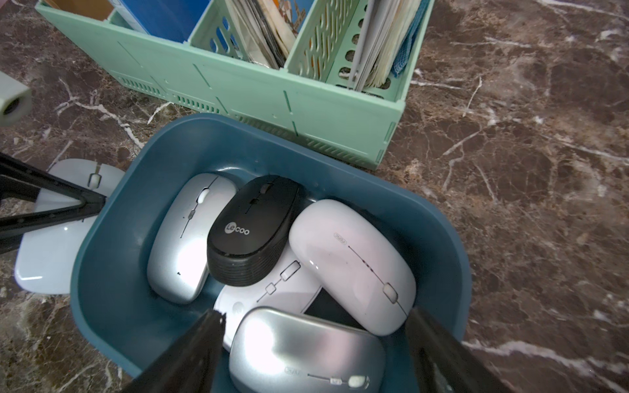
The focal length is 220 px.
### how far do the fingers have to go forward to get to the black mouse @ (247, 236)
6.8 centimetres ahead.

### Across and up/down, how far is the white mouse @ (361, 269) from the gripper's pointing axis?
The sideways and vertical offset from the gripper's axis to the white mouse @ (361, 269) is 3.4 centimetres to the right and 2.6 centimetres down.

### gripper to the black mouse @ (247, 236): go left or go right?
The answer is left.

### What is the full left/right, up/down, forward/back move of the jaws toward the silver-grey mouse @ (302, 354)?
Looks like 0.7 centimetres to the left, 6.5 centimetres down and 2.5 centimetres forward.

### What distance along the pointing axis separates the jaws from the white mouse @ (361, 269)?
Estimated 5.8 centimetres.

